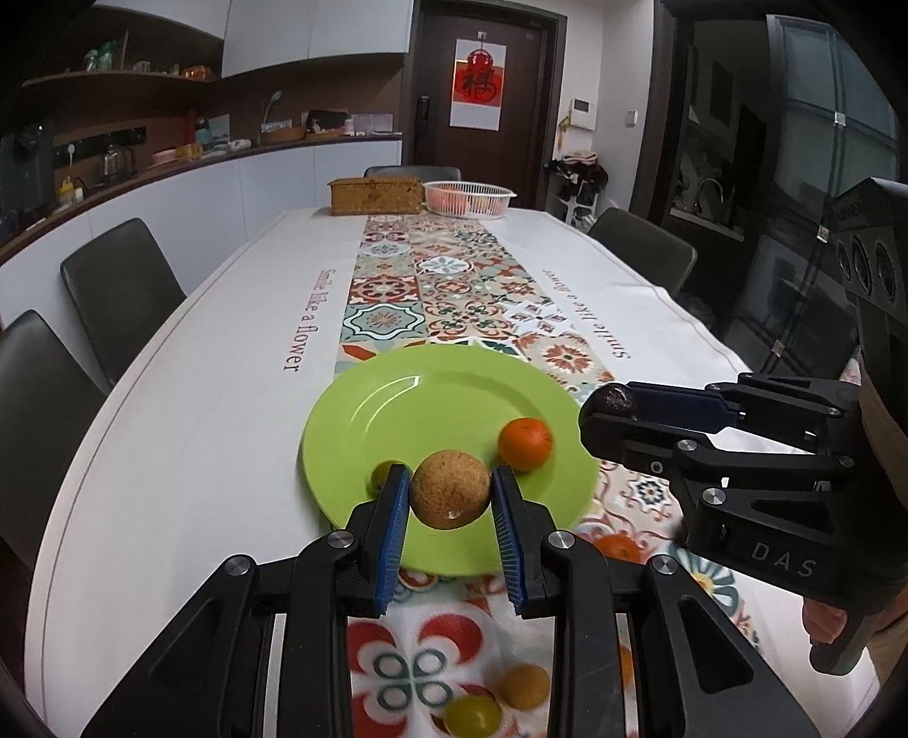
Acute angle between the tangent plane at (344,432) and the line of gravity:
67°
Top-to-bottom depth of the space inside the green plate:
1.6 centimeters
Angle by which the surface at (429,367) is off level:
19°
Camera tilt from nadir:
53°
